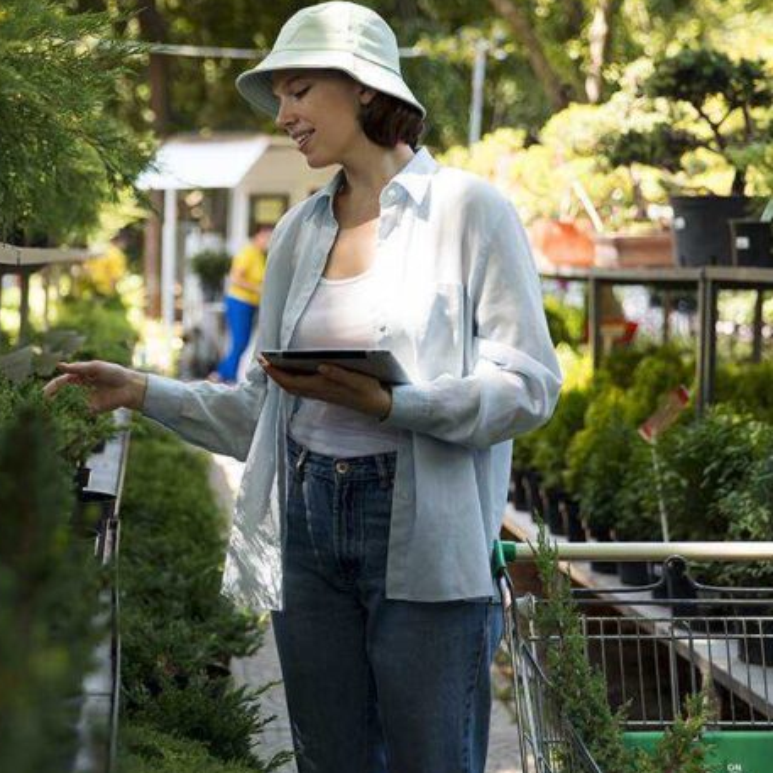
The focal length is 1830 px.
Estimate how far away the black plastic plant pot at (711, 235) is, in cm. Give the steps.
Endpoints: (672, 214), (751, 214)
Actual span ≈ 30.0 cm
Span in the image = 751 − 672 = 79 px
Distance = focal length × actual span ÷ span in the image = 1830 × 30.0 ÷ 79 = 694.9 cm
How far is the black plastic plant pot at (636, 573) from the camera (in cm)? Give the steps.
Endpoints: (617, 573), (651, 573)
Actual span ≈ 11.1 cm
Span in the image = 651 − 617 = 34 px
Distance = focal length × actual span ÷ span in the image = 1830 × 11.1 ÷ 34 = 597.4 cm
